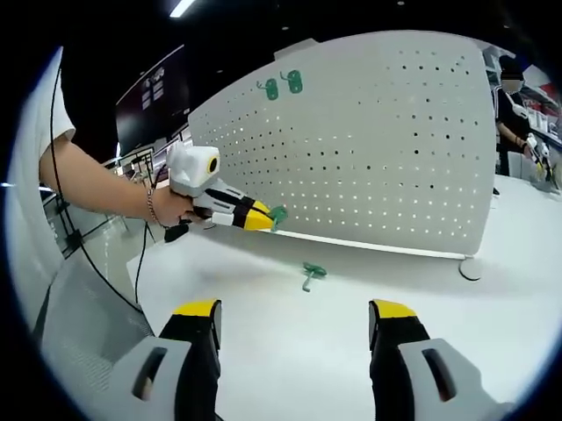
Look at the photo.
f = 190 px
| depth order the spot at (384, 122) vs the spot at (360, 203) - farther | the spot at (360, 203) |
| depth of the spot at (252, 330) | 8.3 inches |
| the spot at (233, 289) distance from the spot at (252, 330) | 3.8 inches |
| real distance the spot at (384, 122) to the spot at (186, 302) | 17.3 inches |
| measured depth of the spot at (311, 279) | 11.4 inches |
